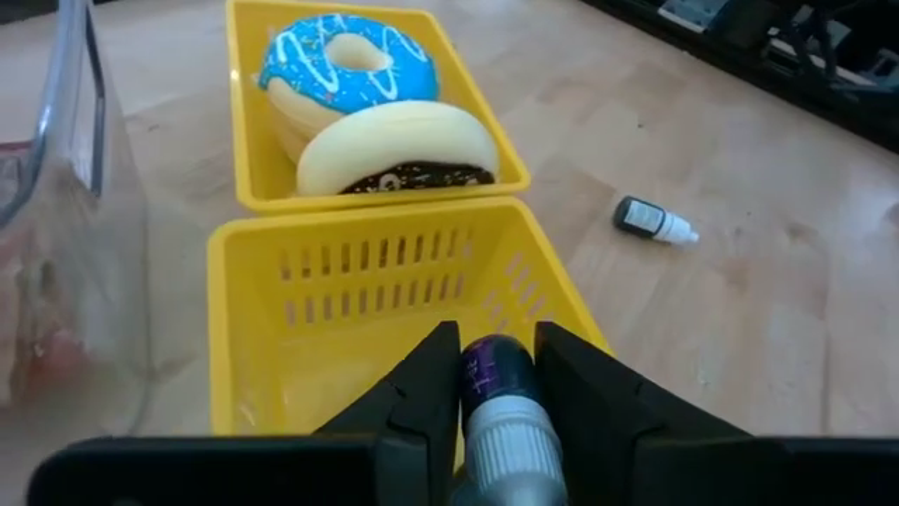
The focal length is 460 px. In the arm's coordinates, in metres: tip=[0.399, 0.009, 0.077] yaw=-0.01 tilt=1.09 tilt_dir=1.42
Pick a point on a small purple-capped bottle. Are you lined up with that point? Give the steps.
Small purple-capped bottle: pixel (499, 398)
Spot straight below the gripper: (424, 449)
Offset right in the image: about -0.006 m (measured parallel to the ground, though from here the point appears right of the landing spot)
Offset up in the image: about -0.023 m (measured parallel to the ground, though from here the point appears above the landing spot)
Image right, in the arm's axes = (cos(yaw), sin(yaw)) = (cos(-0.01), sin(-0.01)) = (1.000, -0.010)
Image up, in the arm's axes = (-sin(yaw), cos(yaw)) = (0.010, 1.000)
Move = offset right * image right + offset up * image up = -0.006 * (1.000, -0.010) + (-0.023) * (0.010, 1.000) = (-0.006, -0.023) m
Goal = tip + move = (0.399, 0.009) + (-0.006, -0.023) = (0.393, -0.014) m
Distance to move = sqrt((-0.006)^2 + (-0.023)^2) = 0.024 m
Lined up (within 0.02 m)? 0.024 >= 0.02, so no
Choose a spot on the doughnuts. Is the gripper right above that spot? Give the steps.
Doughnuts: pixel (339, 63)
Spot straight below the gripper: (424, 449)
Offset right in the image: about -0.060 m
Offset up in the image: about 0.147 m
Image right, in the arm's axes = (cos(yaw), sin(yaw)) = (cos(-0.01), sin(-0.01)) = (1.000, -0.010)
Image up, in the arm's axes = (-sin(yaw), cos(yaw)) = (0.010, 1.000)
Move = offset right * image right + offset up * image up = -0.060 * (1.000, -0.010) + 0.147 * (0.010, 1.000) = (-0.059, 0.148) m
Goal = tip + move = (0.399, 0.009) + (-0.059, 0.148) = (0.340, 0.157) m
Distance to move = sqrt((-0.059)^2 + 0.148^2) = 0.159 m
Lined up (within 0.02 m)? 0.159 >= 0.02, so no
